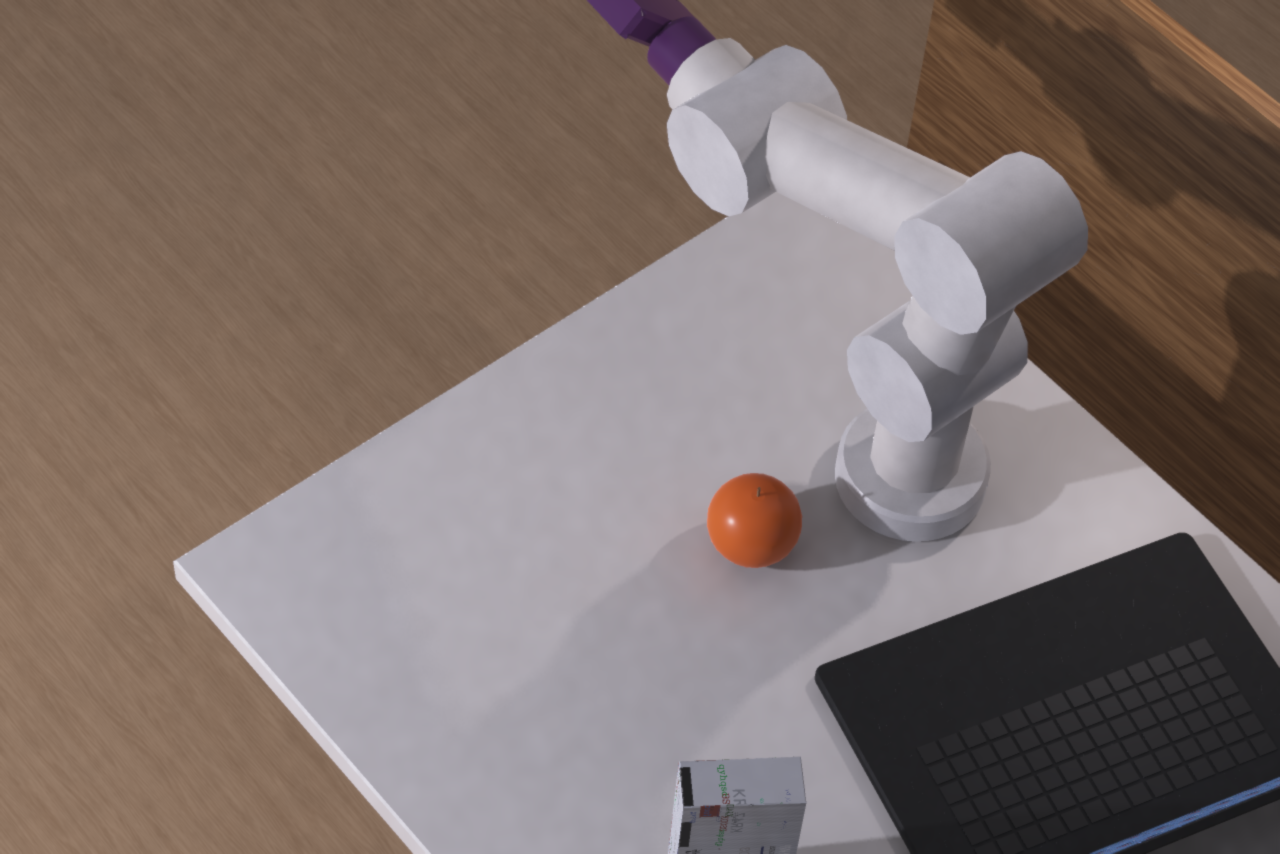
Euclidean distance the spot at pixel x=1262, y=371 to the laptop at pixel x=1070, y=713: 40 cm
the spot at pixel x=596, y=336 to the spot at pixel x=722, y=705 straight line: 38 cm
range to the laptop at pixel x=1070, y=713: 221 cm
